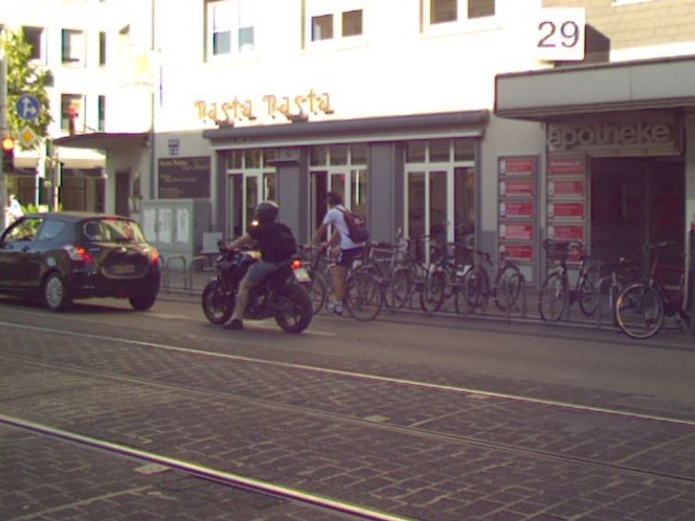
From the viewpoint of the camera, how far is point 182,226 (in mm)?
24573

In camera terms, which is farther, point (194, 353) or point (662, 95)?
point (662, 95)

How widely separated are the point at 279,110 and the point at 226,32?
2.93m

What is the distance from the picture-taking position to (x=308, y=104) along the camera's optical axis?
22.2 meters

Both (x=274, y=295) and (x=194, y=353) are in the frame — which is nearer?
(x=194, y=353)

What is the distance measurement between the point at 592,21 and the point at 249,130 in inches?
351

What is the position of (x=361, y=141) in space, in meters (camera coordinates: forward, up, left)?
(21.32, 2.39, -0.29)

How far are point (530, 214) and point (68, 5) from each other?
37191mm

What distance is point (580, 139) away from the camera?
1788 cm

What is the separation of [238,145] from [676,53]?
423 inches

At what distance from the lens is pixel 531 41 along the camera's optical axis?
61.2 feet

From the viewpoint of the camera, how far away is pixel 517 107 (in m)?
16.9

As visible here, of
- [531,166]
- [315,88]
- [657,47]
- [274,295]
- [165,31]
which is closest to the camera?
[274,295]

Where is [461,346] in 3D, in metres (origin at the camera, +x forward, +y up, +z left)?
(12.55, -0.99, -1.36)

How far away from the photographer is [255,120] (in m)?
23.5

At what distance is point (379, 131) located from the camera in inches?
821

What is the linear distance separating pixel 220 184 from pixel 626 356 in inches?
564

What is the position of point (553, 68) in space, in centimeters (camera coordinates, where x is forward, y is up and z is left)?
(1766, 320, -353)

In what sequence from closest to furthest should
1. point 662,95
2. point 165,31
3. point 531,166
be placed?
1. point 662,95
2. point 531,166
3. point 165,31

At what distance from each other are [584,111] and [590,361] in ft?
19.9

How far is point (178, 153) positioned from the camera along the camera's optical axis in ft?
83.4

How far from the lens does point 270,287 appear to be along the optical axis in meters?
13.3

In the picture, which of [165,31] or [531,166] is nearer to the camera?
[531,166]
